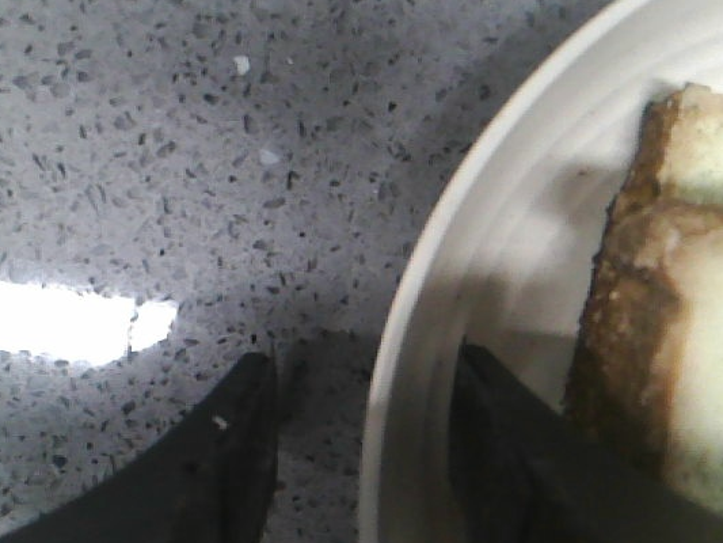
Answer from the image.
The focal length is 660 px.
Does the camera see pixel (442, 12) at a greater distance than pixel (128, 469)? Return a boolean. true
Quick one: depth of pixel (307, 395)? 13.3 cm
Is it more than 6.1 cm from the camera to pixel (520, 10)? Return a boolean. true
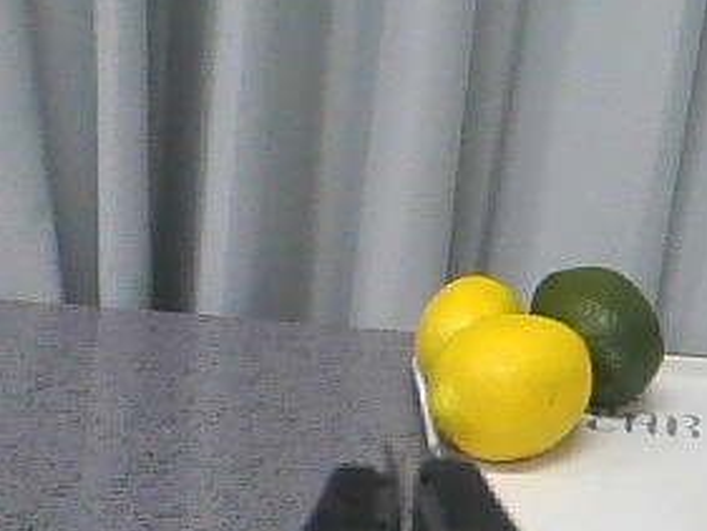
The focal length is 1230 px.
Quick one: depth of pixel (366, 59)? 72.8 cm
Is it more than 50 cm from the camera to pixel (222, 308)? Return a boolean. true
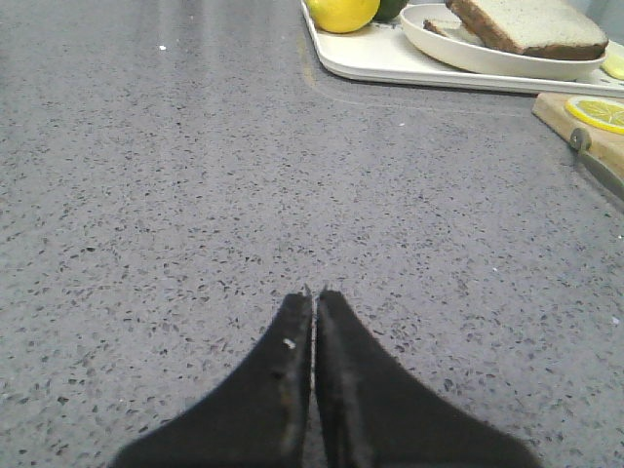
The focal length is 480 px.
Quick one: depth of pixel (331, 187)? 25.4 cm
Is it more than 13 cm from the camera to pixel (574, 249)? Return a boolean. true
